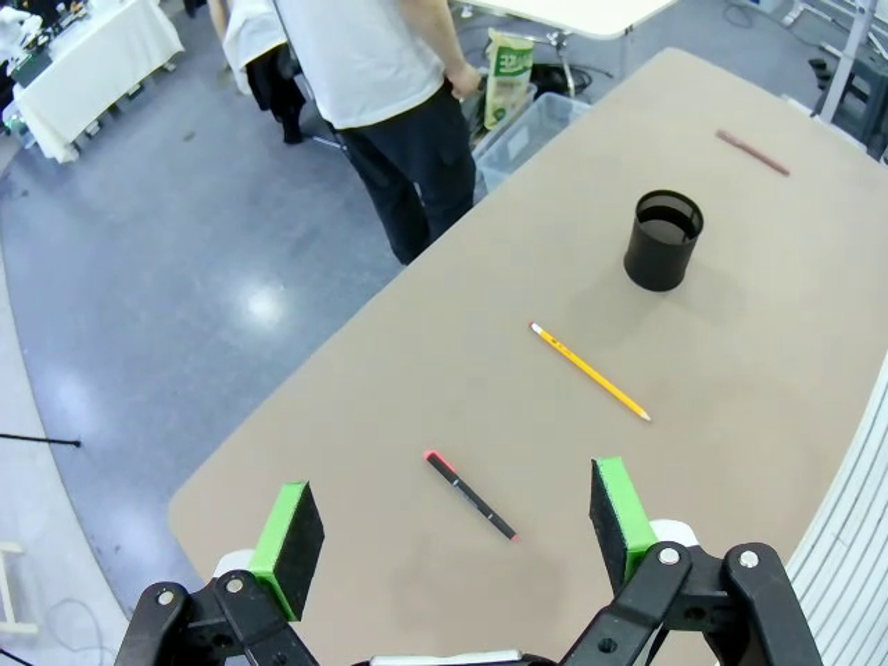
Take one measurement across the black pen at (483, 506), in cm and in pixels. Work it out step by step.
True span ≈ 13.8 cm
Endpoints: (427, 450), (516, 540)
Span in the image = sqrt((516 - 427)^2 + (540 - 450)^2) = 127 px
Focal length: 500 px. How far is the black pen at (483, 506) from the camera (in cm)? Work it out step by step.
Depth = focal length * true span / span in the image = 500 * 13.8 / 127 = 54.3 cm
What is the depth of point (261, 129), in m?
2.395
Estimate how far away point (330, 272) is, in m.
1.886
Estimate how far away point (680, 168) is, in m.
0.683
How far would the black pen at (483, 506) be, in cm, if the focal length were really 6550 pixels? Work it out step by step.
Depth = focal length * true span / span in the image = 6550 * 13.8 / 127 = 711.7 cm
